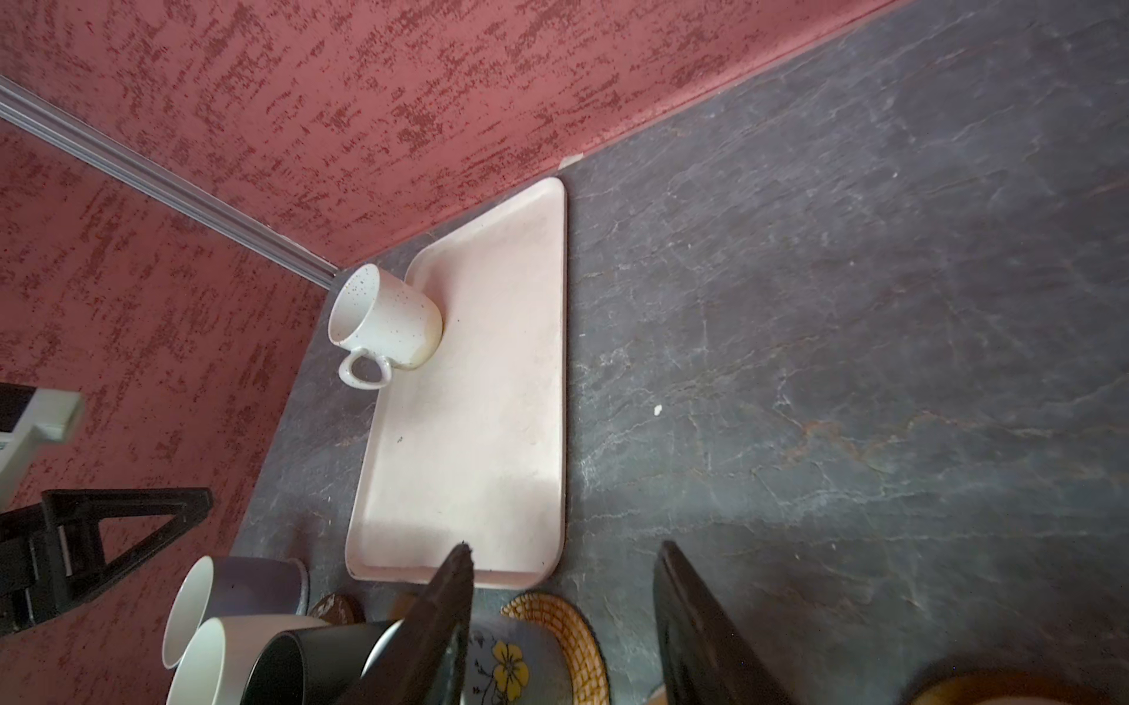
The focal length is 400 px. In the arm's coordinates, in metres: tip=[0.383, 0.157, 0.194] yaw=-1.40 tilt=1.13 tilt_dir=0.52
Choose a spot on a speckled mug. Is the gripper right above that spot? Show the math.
Speckled mug: pixel (386, 321)
Where the gripper would land: (743, 584)
Offset right in the picture ≈ -0.275 m
Offset up in the picture ≈ 0.223 m
Picture right, in the arm's axes = (cos(yaw), sin(yaw)) = (cos(-1.40), sin(-1.40)) = (0.170, -0.985)
Picture up, in the arm's axes = (-sin(yaw), cos(yaw)) = (0.985, 0.170)
Move = offset right × picture right + offset up × picture up = -0.275 × (0.170, -0.985) + 0.223 × (0.985, 0.170) = (0.173, 0.309) m
Goal = tip + move = (0.383, 0.157) + (0.173, 0.309) = (0.556, 0.466) m
Length of the move = √(0.173² + 0.309²) = 0.354 m
Lined up (within 0.02 m)? 0.354 ≥ 0.02, so no
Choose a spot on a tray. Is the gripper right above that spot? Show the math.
Tray: pixel (464, 453)
Where the gripper would land: (743, 584)
Offset right in the picture ≈ -0.227 m
Offset up in the picture ≈ 0.106 m
Picture right, in the arm's axes = (cos(yaw), sin(yaw)) = (cos(-1.40), sin(-1.40)) = (0.170, -0.985)
Picture up, in the arm's axes = (-sin(yaw), cos(yaw)) = (0.985, 0.170)
Move = offset right × picture right + offset up × picture up = -0.227 × (0.170, -0.985) + 0.106 × (0.985, 0.170) = (0.066, 0.242) m
Goal = tip + move = (0.383, 0.157) + (0.066, 0.242) = (0.449, 0.399) m
Length of the move = √(0.066² + 0.242²) = 0.251 m
Lined up (within 0.02 m)? 0.251 ≥ 0.02, so no
